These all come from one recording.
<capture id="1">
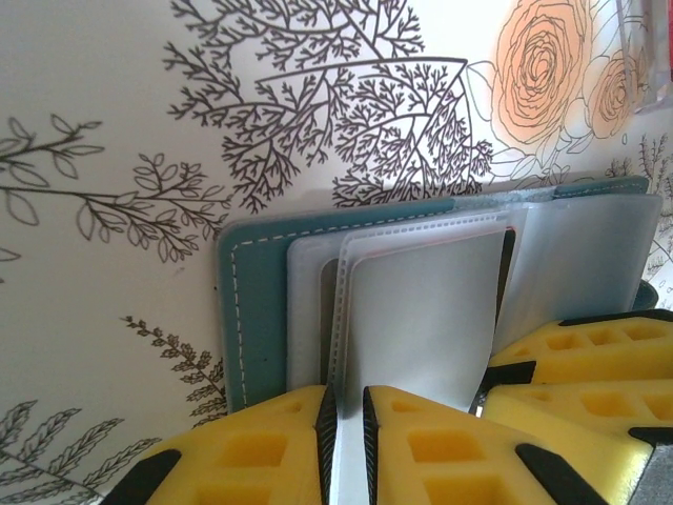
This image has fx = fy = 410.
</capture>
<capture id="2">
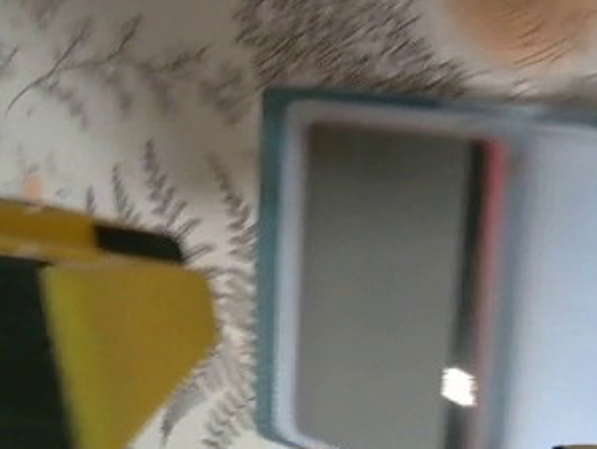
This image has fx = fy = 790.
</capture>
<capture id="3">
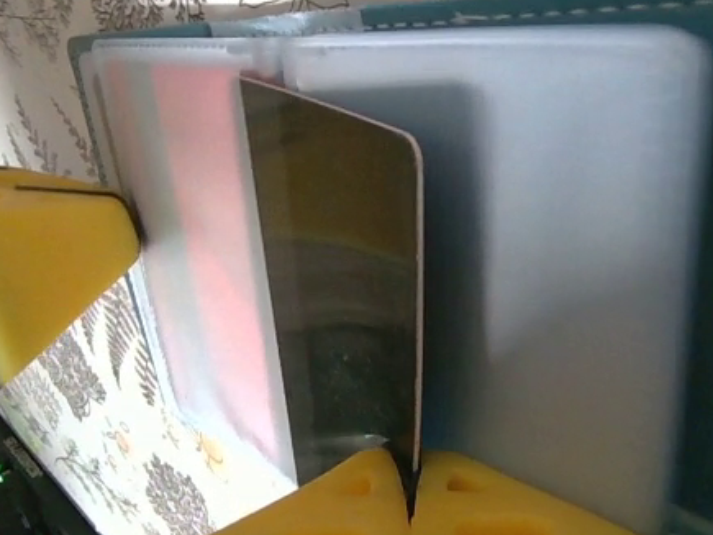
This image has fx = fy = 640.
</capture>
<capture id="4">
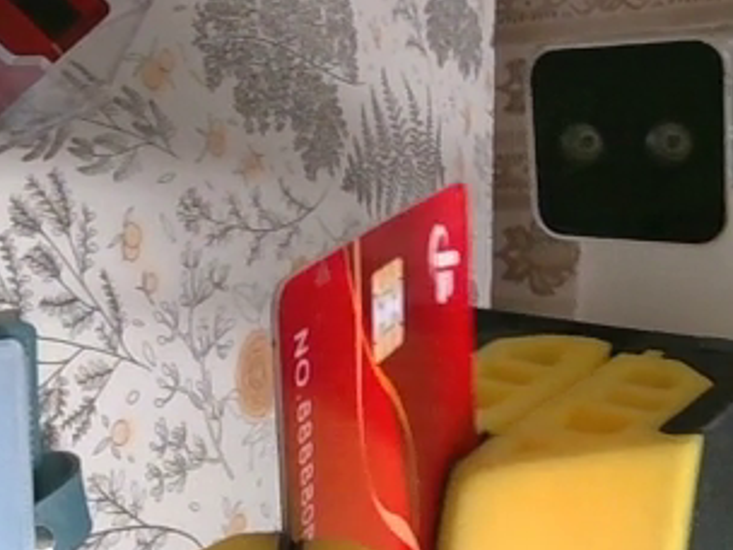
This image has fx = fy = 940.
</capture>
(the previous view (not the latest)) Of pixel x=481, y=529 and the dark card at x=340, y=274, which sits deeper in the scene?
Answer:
The dark card at x=340, y=274.
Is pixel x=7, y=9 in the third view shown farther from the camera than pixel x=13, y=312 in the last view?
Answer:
No.
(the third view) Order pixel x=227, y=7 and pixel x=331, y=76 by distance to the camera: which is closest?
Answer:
Pixel x=331, y=76.
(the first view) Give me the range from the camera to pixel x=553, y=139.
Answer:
11.9 cm.
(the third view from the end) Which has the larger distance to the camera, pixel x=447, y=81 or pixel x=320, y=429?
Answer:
Pixel x=320, y=429.
